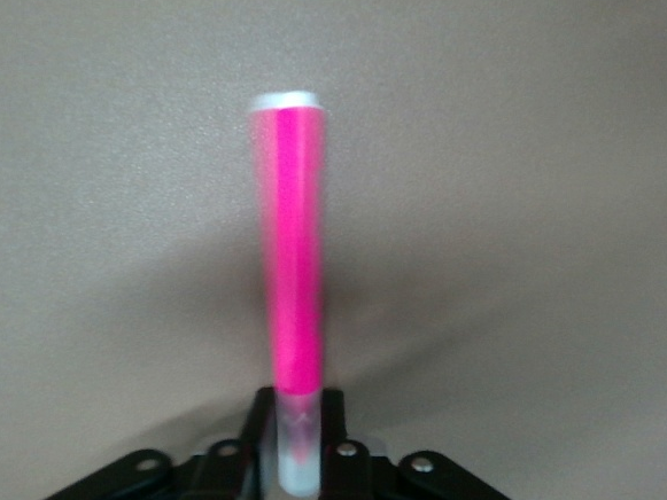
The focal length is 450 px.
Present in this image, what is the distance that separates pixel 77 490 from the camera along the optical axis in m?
0.10

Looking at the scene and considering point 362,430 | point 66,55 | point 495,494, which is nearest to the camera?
point 495,494

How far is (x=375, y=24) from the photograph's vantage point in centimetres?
13.5

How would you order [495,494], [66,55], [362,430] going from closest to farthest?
[495,494]
[66,55]
[362,430]

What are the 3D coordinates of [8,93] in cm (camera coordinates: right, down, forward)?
(-9.4, -4.5, 12.6)

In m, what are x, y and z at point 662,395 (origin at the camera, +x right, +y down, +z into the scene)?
(0.117, 0.052, 0.159)

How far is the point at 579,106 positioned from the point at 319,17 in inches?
3.47

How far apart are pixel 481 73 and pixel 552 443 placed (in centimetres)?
12.8

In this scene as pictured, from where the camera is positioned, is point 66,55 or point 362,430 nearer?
point 66,55

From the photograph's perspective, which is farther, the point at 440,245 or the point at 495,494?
the point at 440,245

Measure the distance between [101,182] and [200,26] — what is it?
55 millimetres

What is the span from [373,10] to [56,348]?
0.14m

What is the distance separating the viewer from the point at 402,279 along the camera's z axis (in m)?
0.14

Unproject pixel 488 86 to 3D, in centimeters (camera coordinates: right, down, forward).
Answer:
(4.9, -5.2, 14.1)

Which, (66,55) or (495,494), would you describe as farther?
(66,55)

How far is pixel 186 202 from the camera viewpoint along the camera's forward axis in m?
0.14

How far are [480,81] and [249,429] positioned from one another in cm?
12.8

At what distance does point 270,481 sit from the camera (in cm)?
14.6

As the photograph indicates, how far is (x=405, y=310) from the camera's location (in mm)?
145

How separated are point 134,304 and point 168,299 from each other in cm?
1.0

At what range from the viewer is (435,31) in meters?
0.14

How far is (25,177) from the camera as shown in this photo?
0.13 meters

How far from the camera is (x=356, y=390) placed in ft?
0.48
